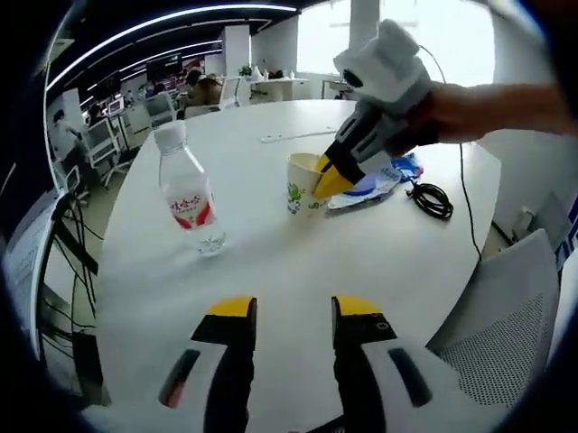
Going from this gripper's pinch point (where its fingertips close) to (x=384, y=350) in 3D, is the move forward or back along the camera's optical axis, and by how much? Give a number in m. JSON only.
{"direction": "back", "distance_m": 0.074}

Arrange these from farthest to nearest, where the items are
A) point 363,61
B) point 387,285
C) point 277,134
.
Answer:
point 277,134
point 387,285
point 363,61

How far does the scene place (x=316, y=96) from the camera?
10.681ft

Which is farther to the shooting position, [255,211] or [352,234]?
[255,211]

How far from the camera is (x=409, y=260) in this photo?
23.8cm

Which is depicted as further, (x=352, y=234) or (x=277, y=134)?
(x=277, y=134)

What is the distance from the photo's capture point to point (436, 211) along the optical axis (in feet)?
1.020

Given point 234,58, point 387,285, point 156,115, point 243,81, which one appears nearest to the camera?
point 387,285

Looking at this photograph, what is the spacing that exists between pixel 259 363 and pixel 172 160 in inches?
8.39

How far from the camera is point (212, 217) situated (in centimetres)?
19.9

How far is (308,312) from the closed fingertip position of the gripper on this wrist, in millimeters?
89

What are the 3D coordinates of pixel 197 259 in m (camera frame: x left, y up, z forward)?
(0.134, -0.061, 0.233)

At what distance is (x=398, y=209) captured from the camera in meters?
0.318

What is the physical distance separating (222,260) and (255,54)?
6485 millimetres

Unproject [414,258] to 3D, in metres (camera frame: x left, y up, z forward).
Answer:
(-0.180, -0.065, 0.240)

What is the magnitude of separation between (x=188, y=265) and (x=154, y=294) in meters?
0.066

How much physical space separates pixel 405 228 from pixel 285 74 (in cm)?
390.4

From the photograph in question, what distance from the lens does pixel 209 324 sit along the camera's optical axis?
6.7cm

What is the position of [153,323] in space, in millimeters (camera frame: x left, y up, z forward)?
(173, -133, 156)

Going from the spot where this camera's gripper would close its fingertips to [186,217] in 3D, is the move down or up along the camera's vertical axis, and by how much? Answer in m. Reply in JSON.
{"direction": "up", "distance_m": 0.047}

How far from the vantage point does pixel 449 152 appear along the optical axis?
61.6 cm

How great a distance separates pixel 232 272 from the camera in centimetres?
22.3

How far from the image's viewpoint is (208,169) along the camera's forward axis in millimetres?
403

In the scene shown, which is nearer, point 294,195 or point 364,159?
point 364,159

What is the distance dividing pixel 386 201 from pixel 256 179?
0.851ft

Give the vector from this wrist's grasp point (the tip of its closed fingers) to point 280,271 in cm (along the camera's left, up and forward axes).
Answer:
(1.5, -1.9, 10.4)

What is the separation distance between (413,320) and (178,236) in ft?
1.153
